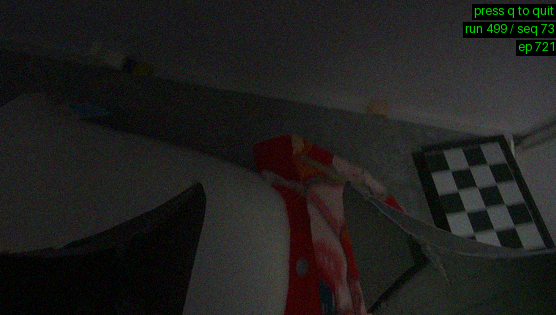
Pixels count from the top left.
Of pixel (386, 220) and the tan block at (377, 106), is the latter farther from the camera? Yes.
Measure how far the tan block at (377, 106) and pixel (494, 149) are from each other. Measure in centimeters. 21.4 centimeters.
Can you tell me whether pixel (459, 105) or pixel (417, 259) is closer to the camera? Pixel (417, 259).
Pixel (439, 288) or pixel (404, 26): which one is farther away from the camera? Pixel (404, 26).
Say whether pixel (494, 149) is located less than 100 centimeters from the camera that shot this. Yes.
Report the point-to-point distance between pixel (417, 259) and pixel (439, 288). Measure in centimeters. 1.0 centimeters.
